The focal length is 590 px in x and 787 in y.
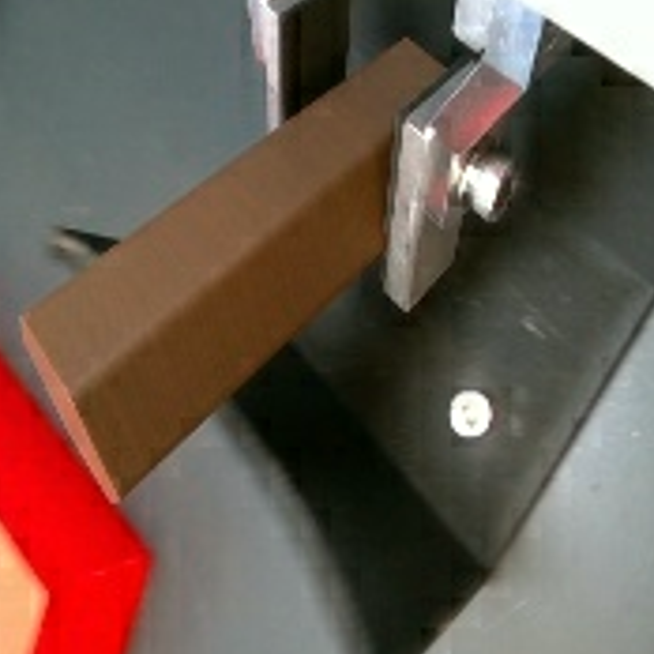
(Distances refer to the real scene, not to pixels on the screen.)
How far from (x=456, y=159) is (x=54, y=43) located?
0.24 meters

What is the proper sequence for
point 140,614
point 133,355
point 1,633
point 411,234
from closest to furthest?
point 133,355
point 411,234
point 1,633
point 140,614

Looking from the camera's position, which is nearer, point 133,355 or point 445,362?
point 133,355

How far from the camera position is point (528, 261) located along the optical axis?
158mm

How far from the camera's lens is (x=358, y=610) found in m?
0.12

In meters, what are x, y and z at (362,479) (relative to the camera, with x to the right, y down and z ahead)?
(0.010, 0.031, 0.158)

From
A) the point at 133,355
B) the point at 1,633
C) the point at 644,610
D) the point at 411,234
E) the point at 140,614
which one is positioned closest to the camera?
the point at 133,355

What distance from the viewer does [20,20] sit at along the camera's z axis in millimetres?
299

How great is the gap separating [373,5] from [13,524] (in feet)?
0.61

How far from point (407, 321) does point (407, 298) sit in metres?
0.04

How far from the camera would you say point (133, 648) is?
0.24 metres

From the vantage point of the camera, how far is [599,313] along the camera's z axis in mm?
149

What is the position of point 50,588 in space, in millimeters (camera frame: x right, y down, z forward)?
(-96, 68, 201)

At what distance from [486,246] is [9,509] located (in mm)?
187

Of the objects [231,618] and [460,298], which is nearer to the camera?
[460,298]

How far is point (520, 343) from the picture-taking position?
15.9cm

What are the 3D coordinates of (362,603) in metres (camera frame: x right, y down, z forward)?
(0.007, 0.042, 0.119)

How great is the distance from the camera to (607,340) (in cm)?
14.8

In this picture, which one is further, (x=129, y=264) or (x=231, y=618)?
(x=231, y=618)

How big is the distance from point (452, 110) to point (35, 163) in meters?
0.24

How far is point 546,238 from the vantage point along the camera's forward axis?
156 mm

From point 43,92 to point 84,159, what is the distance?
4.5cm

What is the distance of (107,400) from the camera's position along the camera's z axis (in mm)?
102
